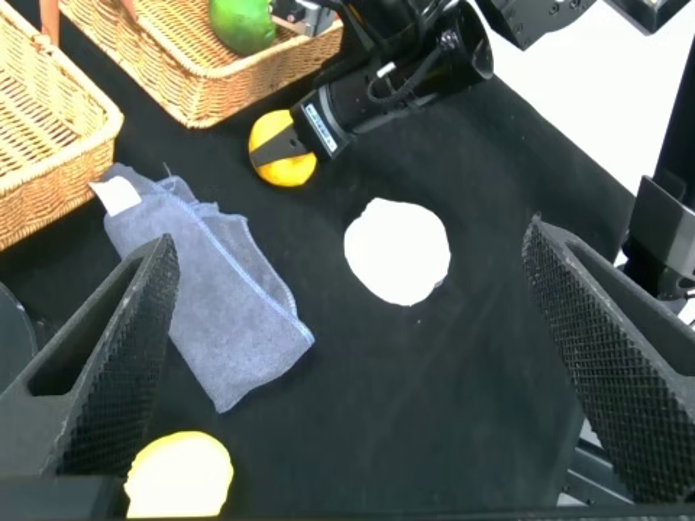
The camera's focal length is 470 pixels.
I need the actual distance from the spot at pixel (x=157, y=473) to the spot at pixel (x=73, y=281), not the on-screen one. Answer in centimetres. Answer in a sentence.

Going straight from the spot at pixel (x=157, y=473) to the spot at pixel (x=73, y=281) covers 15.7 cm.

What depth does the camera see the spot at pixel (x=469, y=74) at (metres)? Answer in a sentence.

The z-distance from the camera to the spot at pixel (x=469, y=74) is 0.324 m.

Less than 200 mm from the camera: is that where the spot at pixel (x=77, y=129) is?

No

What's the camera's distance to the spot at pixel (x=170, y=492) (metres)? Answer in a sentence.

The distance from the camera to the spot at pixel (x=170, y=492) is 0.249 m.

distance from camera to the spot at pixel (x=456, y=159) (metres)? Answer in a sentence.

The spot at pixel (x=456, y=159) lies at roughly 0.615 m from the camera.

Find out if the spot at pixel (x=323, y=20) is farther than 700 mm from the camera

No

